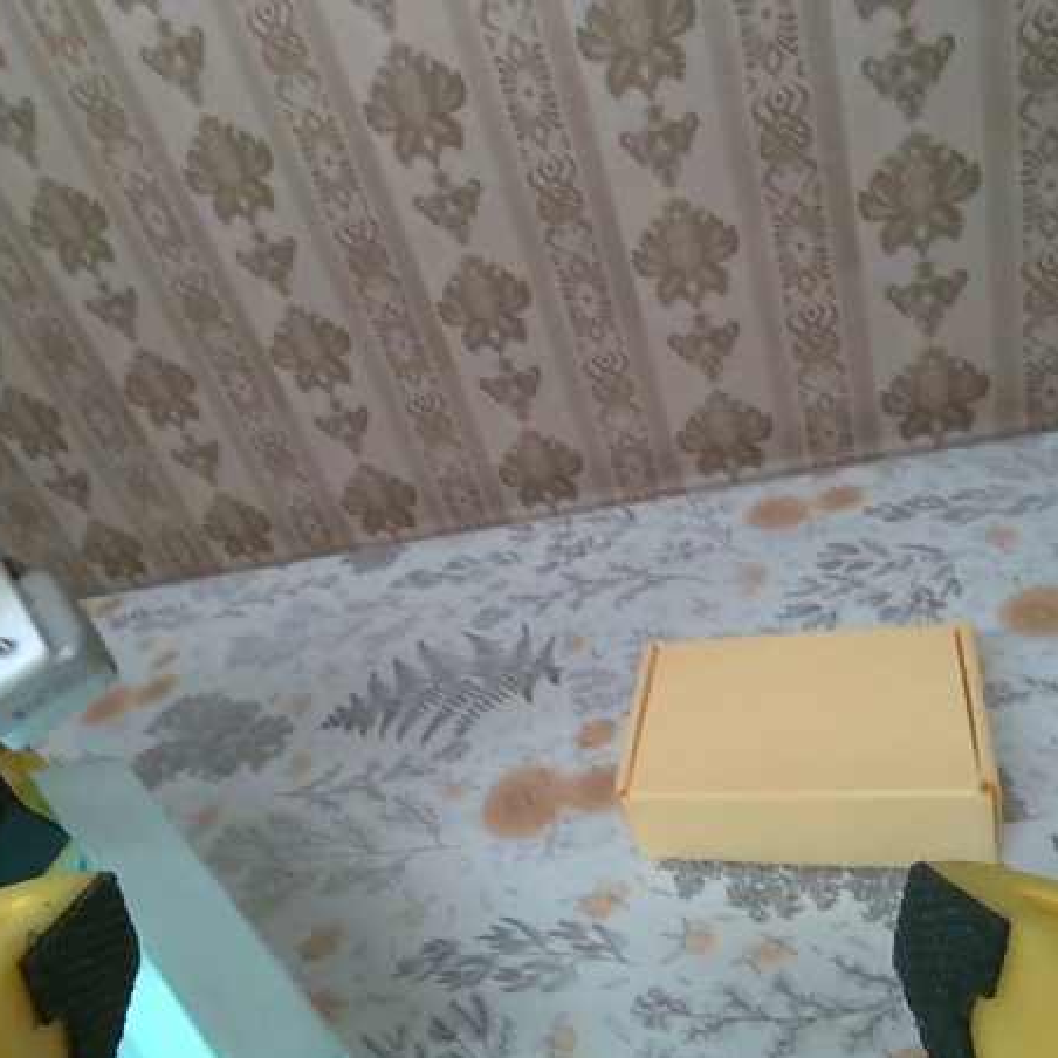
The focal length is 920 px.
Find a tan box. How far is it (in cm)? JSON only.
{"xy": [813, 747], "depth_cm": 38.6}
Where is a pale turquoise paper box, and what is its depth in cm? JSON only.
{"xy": [225, 1040], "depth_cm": 26.9}
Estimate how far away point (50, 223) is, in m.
0.669
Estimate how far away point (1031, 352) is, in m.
0.589
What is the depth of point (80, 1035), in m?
0.083
